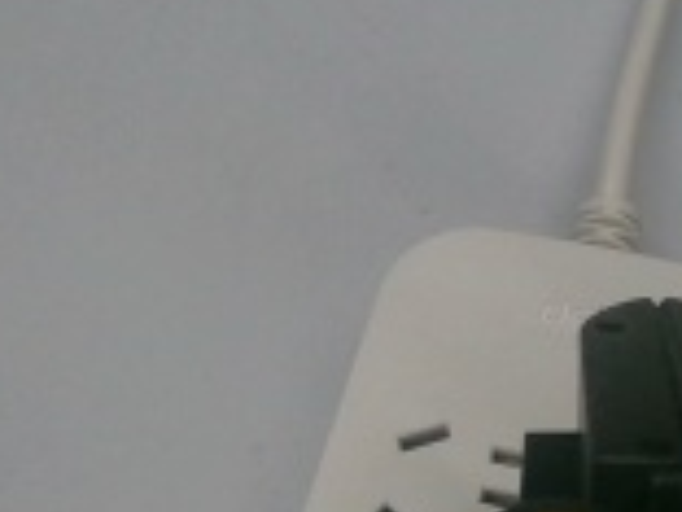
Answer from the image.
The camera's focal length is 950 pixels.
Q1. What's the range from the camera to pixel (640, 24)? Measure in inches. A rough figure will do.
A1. 8

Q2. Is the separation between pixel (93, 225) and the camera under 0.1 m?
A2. No.

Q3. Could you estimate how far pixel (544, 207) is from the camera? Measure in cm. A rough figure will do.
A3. 20

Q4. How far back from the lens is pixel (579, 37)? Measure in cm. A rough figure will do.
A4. 22

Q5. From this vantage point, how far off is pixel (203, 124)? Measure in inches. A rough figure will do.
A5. 9

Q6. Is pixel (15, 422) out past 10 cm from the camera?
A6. Yes.

